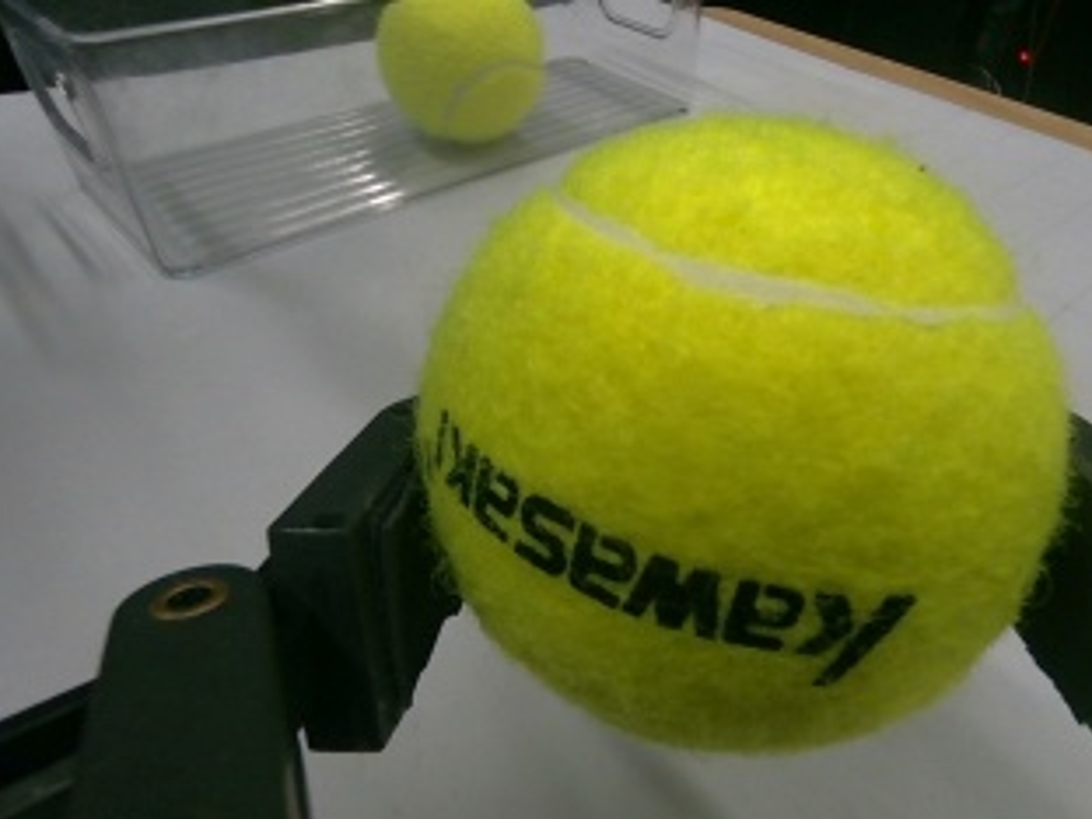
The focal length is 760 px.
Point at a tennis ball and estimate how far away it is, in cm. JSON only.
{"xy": [743, 414], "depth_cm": 4.6}
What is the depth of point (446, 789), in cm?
13.2
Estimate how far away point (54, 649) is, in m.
0.145
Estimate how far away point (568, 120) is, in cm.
33.4
